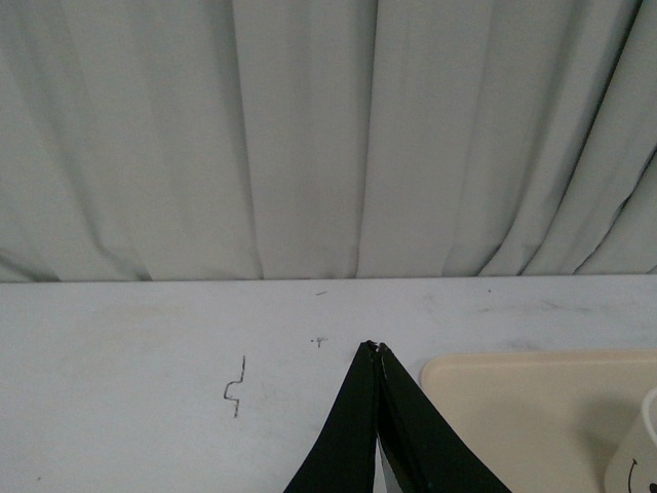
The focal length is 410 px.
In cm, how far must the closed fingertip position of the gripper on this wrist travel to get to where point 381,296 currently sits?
40.8

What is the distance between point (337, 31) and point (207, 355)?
328mm

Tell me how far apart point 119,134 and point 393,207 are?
281 millimetres

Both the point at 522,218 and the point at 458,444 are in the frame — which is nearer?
the point at 458,444

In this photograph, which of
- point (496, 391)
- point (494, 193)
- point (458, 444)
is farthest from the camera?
point (494, 193)

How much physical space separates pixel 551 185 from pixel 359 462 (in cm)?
45.9

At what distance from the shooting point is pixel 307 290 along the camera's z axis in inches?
20.26

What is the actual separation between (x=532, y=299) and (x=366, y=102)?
317 mm

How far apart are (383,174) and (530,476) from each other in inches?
11.34

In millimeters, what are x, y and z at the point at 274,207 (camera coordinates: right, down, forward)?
(-57, -48, 440)

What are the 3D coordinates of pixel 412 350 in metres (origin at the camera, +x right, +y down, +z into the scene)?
(0.087, 0.102, 0.426)

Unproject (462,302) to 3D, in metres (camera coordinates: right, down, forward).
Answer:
(0.162, 0.060, 0.494)

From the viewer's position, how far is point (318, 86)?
36.2cm

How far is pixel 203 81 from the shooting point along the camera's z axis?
0.363 metres

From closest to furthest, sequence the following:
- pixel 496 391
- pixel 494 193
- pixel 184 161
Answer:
pixel 496 391 < pixel 184 161 < pixel 494 193

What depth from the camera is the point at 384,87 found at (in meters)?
0.360

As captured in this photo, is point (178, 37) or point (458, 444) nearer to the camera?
point (458, 444)

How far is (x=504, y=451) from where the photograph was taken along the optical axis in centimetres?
32.7

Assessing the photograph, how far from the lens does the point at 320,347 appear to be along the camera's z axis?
1.407 ft

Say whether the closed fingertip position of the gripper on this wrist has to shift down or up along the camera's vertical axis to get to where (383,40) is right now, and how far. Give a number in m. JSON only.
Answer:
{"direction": "up", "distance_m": 0.196}

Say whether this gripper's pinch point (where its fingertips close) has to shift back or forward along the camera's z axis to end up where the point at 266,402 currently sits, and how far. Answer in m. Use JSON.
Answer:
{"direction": "forward", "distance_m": 0.269}

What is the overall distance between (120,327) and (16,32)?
11.52 inches

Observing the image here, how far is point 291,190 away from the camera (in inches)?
16.77

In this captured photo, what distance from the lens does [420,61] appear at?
13.74 inches

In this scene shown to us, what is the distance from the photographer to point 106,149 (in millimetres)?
393

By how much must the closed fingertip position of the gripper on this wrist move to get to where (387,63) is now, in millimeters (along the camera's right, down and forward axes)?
(42, -182, 245)

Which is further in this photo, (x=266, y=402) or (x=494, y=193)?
(x=494, y=193)
